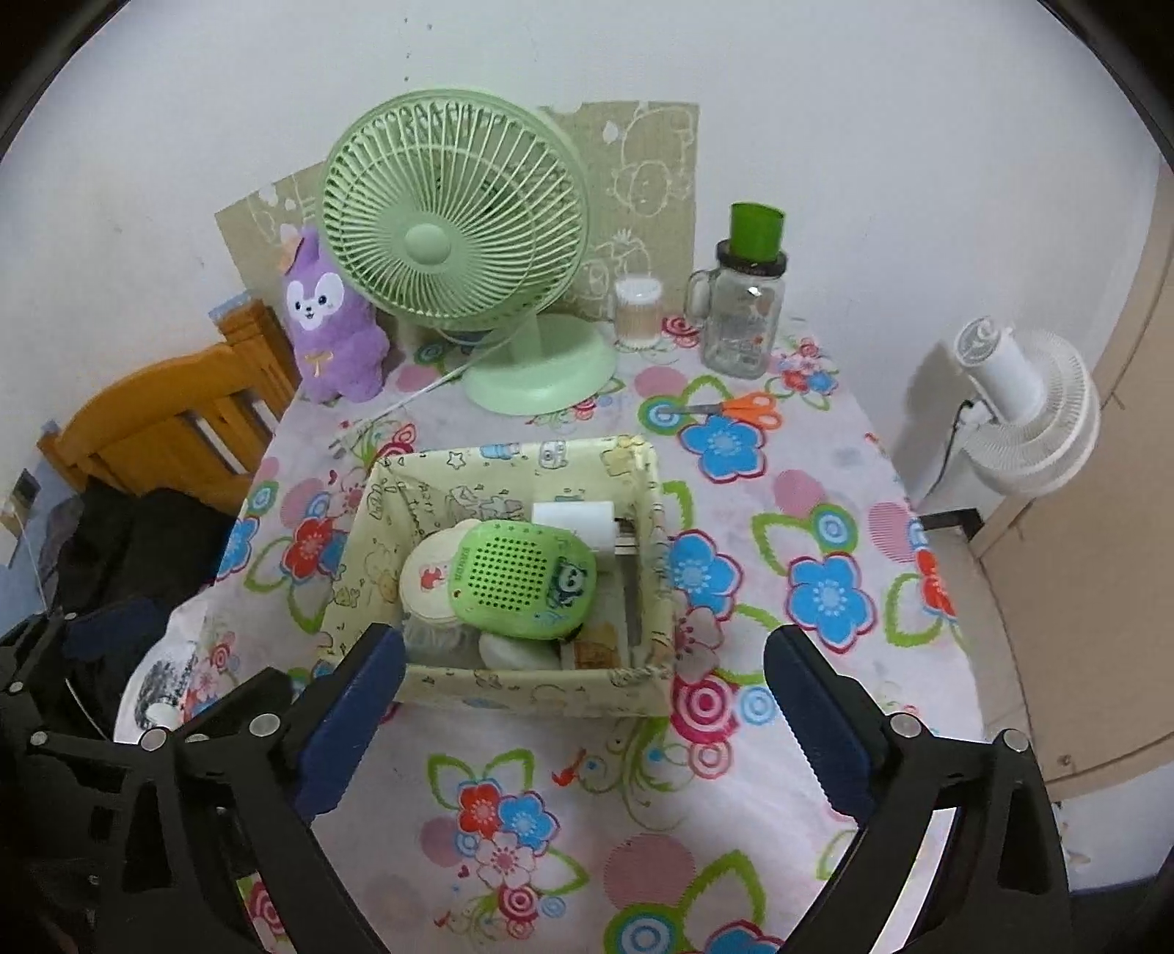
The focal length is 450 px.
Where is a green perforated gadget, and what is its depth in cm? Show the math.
Pixel: (523, 581)
Edges: (450, 567), (594, 592)
Size in pixels = sqrt((594 - 450)^2 + (592 - 567)^2) = 146 px
Physical size ≈ 9.3 cm
Distance from the camera = focal length * physical size / size in pixels = 450 * 9.3 / 146 = 28.7 cm
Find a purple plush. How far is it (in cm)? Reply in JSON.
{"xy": [340, 346], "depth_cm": 44.3}
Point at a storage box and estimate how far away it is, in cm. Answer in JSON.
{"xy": [417, 494], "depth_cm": 32.4}
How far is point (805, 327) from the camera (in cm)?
52.4
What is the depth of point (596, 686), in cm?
20.0
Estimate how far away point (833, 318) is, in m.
0.552
